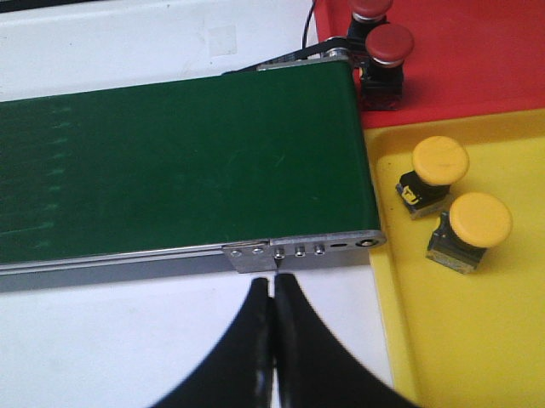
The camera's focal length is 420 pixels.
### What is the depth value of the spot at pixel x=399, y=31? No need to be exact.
roughly 343 millimetres

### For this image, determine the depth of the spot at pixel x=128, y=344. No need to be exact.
roughly 339 millimetres

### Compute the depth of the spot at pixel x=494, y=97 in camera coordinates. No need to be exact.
roughly 398 millimetres

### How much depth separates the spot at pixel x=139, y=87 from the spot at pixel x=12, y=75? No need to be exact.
roughly 120 millimetres

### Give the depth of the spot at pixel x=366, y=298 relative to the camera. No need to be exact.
roughly 336 millimetres

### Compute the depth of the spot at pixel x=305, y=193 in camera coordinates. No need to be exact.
roughly 302 millimetres

